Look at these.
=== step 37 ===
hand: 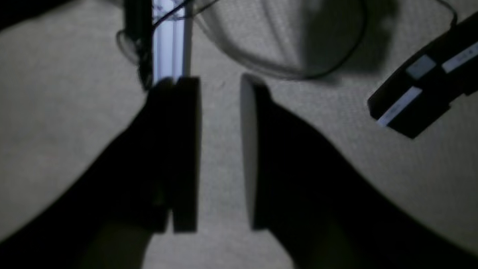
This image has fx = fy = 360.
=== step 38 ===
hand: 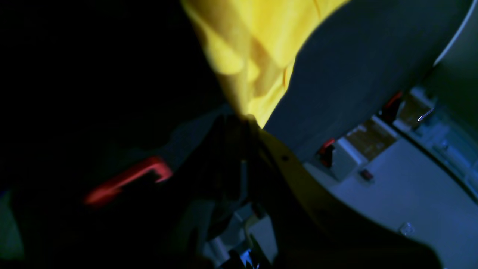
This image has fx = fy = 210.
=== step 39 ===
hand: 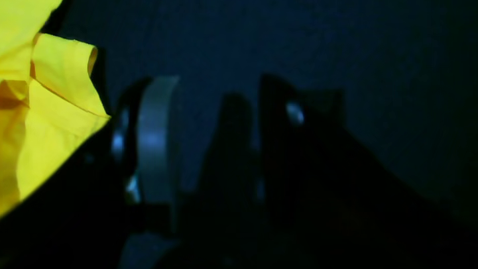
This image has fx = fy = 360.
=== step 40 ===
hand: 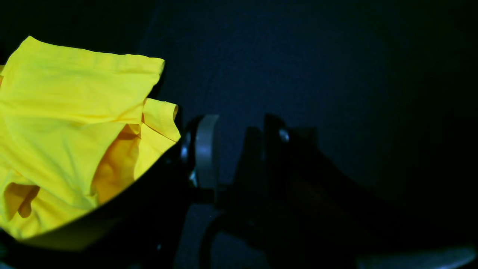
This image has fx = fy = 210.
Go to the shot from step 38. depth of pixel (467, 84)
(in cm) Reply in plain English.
Looking through the camera, pixel (467, 84) is about 44.9 centimeters away.
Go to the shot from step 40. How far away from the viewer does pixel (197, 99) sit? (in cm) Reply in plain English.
The camera is separated from pixel (197, 99) by 19.3 centimeters.
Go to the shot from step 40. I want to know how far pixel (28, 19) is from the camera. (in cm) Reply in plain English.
The distance between the lens and pixel (28, 19) is 23.3 centimeters.
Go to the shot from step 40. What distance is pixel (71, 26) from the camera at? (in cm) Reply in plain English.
The range from the camera to pixel (71, 26) is 22.8 centimeters.
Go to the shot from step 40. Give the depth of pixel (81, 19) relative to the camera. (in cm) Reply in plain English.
The camera sees pixel (81, 19) at a depth of 22.9 centimeters.
